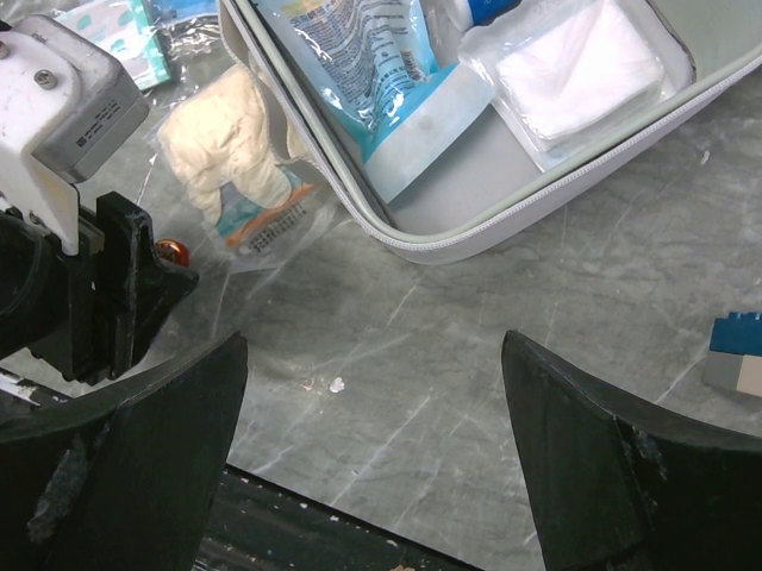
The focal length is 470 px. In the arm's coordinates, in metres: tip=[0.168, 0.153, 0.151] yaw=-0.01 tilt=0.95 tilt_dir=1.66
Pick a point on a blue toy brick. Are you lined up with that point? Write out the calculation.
Blue toy brick: at (736, 336)
Where the gripper would land if it went straight down: (416, 329)
Error right in the image ≈ 0.175 m
Error up in the image ≈ -0.002 m
Image right, in the arm's axes = (cos(yaw), sin(yaw)) = (cos(-0.01), sin(-0.01)) = (1.000, -0.010)
Image up, in the arm's axes = (-sin(yaw), cos(yaw)) = (0.010, 1.000)
Move = error right × image right + error up × image up = 0.175 × (1.000, -0.010) + (-0.002) × (0.010, 1.000) = (0.175, -0.004) m
New position = tip + move = (0.168, 0.153) + (0.175, -0.004) = (0.343, 0.149) m
Distance to move = √(0.175² + (-0.004)²) = 0.175 m
Lined up (within 0.02 m)? 0.175 ≥ 0.02, so no
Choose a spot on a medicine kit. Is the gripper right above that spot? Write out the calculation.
Medicine kit: at (450, 137)
Where the gripper would land if it went straight down: (416, 329)
Error right in the image ≈ 0.022 m
Error up in the image ≈ 0.109 m
Image right, in the arm's axes = (cos(yaw), sin(yaw)) = (cos(-0.01), sin(-0.01)) = (1.000, -0.010)
Image up, in the arm's axes = (-sin(yaw), cos(yaw)) = (0.010, 1.000)
Move = error right × image right + error up × image up = 0.022 × (1.000, -0.010) + 0.109 × (0.010, 1.000) = (0.023, 0.109) m
New position = tip + move = (0.168, 0.153) + (0.023, 0.109) = (0.191, 0.262) m
Distance to move = √(0.023² + 0.109²) = 0.111 m
Lined up (within 0.02 m)? 0.111 ≥ 0.02, so no
